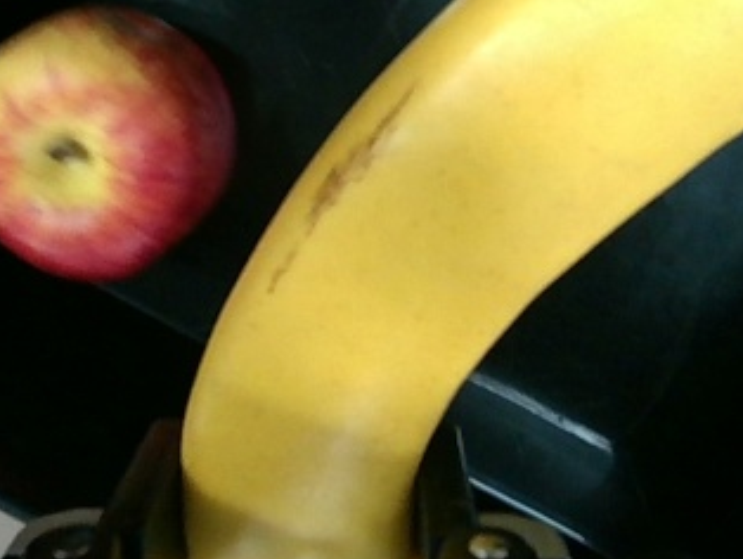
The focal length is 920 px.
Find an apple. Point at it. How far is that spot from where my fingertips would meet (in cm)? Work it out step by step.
Where the fingertips would meet: at (302, 506), depth ≈ 16.4 cm
Apple: at (93, 124), depth ≈ 22.9 cm
Forward = object depth - fingertip depth = 22.9 - 16.4 = 6.5 cm
Right of the fingertips ≈ -5.6 cm
Down from the fingertips ≈ -7.1 cm
Distance = √(forward² + right² + down²) = √(6.5² + (-5.6)² + (-7.1)²) = 11.1 cm
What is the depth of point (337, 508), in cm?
13.2
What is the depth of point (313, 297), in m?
0.120
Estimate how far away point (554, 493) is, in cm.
31.3
